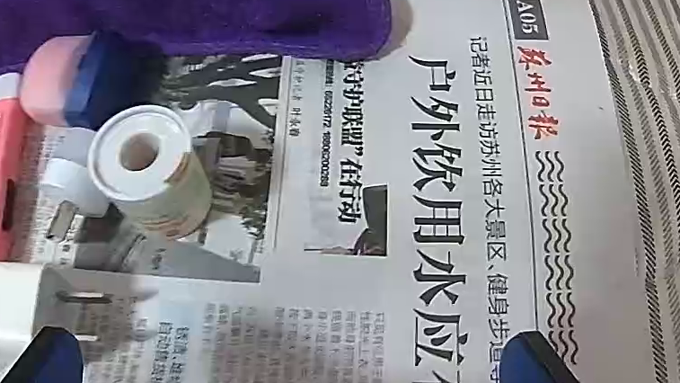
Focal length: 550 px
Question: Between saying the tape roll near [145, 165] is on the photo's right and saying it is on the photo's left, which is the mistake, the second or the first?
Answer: the first

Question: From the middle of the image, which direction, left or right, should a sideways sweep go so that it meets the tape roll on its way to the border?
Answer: left

